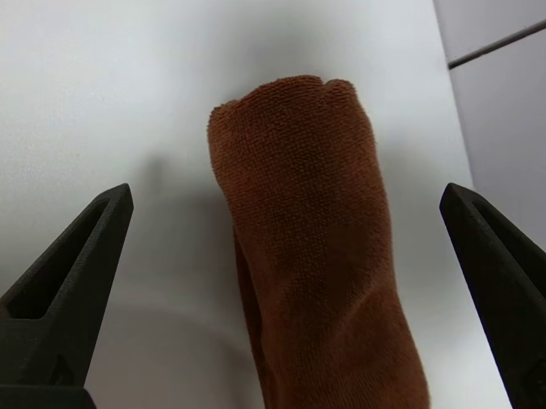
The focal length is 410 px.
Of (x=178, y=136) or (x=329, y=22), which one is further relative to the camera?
(x=329, y=22)

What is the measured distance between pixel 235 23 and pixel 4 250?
139mm

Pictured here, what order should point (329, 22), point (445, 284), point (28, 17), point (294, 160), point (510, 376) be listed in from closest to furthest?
point (510, 376) < point (294, 160) < point (28, 17) < point (329, 22) < point (445, 284)

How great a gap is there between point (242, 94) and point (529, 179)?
153 millimetres

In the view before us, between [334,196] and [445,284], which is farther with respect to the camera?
[445,284]

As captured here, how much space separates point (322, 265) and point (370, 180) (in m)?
0.034

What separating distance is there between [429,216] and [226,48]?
5.56 inches

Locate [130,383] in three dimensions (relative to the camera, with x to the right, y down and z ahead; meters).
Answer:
(-0.061, 0.076, 0.166)

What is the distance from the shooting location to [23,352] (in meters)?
0.062

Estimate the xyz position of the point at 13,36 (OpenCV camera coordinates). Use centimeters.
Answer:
(-10.2, -6.6, 15.2)

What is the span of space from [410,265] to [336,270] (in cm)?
10.1

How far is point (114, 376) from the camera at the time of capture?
0.536 feet

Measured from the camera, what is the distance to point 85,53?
0.163 m

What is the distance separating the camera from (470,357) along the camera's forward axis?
24.0 centimetres

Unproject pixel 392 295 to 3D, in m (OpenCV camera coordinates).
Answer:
(0.046, 0.036, 0.160)

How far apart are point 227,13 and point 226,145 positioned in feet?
0.274

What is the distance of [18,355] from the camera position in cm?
6.2

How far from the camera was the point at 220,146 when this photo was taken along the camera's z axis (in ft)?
0.464

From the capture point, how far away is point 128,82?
6.65 inches

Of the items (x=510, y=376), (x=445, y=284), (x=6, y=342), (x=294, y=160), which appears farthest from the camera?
(x=445, y=284)

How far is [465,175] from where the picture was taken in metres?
0.241

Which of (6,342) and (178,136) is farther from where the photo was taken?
(178,136)

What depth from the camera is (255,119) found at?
0.133m
